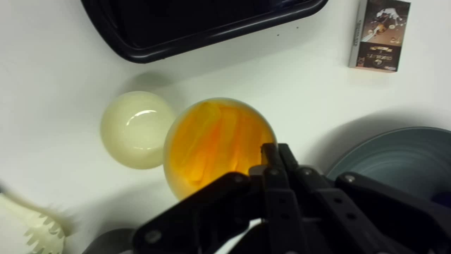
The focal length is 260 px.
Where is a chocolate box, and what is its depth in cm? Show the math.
Location: (382, 37)
Opposite edges: (355, 30), (403, 38)
Apparent size = √((403 − 355)² + (38 − 30)²) = 49 px
Actual size ≈ 5.3 cm
Distance from the camera = focal length × actual size ÷ apparent size = 260 × 5.3 ÷ 49 = 28.1 cm
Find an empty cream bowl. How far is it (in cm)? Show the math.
Location: (139, 131)
Opposite edges: (125, 165), (146, 92)
Apparent size = √((146 − 125)² + (165 − 92)²) = 76 px
Actual size ≈ 8.1 cm
Distance from the camera = focal length × actual size ÷ apparent size = 260 × 8.1 ÷ 76 = 27.7 cm
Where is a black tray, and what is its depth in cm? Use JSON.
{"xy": [211, 41], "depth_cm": 26.0}
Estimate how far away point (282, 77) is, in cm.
30.6
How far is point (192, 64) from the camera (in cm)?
29.5
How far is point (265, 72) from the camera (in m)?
0.303
